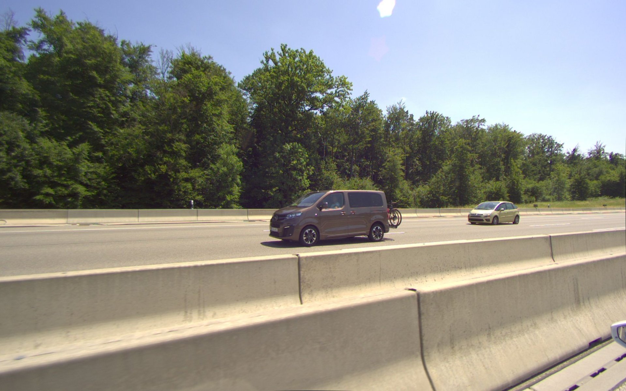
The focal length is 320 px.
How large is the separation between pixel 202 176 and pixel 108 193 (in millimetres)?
9991

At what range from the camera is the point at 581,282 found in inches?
148

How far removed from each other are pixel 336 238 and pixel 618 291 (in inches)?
330

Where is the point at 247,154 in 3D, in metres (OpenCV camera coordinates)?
(-12.25, -7.44, 57.62)

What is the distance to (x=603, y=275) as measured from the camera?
13.3ft

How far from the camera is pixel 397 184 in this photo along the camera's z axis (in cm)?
7089

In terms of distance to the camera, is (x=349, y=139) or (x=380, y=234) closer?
(x=380, y=234)

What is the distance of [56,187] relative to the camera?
31.5 meters

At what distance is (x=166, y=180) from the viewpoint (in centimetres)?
3702

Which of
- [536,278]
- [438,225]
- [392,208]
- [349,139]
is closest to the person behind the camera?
[536,278]

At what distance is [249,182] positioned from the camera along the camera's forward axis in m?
45.0

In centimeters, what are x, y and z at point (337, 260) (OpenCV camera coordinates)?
(29, 79, 416)

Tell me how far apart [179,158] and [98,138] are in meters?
12.2

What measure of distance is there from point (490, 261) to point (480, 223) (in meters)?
17.0

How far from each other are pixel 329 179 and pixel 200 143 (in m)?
20.0

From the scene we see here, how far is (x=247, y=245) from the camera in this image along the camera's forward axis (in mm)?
9988

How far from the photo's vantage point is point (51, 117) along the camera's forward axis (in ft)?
114

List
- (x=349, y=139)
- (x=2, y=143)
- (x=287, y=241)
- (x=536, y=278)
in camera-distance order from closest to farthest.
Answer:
(x=536, y=278) → (x=287, y=241) → (x=2, y=143) → (x=349, y=139)

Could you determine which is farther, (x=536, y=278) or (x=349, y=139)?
(x=349, y=139)

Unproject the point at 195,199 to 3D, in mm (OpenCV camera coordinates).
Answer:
(-14587, 163, 38921)

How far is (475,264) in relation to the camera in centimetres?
557

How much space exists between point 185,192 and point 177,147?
218 inches

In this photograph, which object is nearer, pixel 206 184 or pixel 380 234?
pixel 380 234
